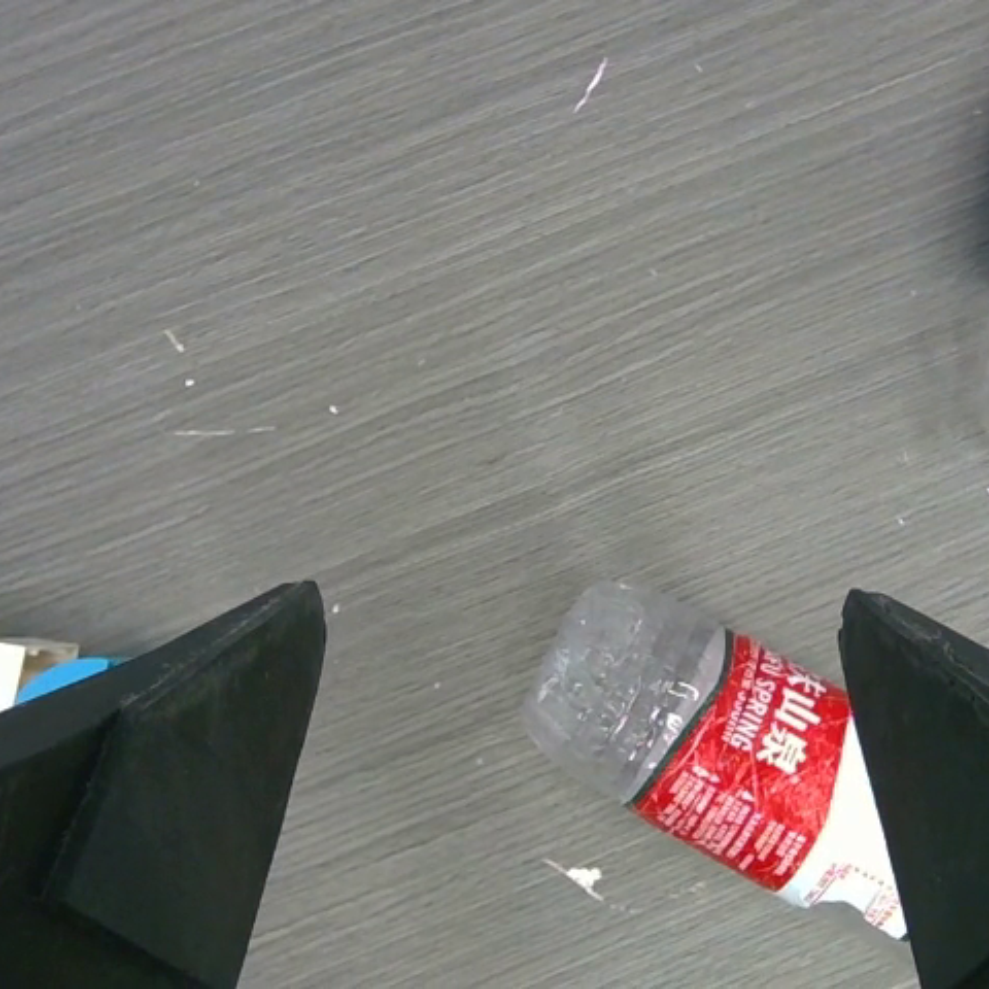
<question>What lateral correction lines the TCP up with the bottle near (695, 726)?</question>
<answer>To be in line with the bottle near (695, 726), the fingertips should slide 3.2 cm right.</answer>
<question>Quick one: depth of the bottle near (695, 726)?</question>
<answer>The bottle near (695, 726) has a depth from the camera of 25.2 cm.</answer>
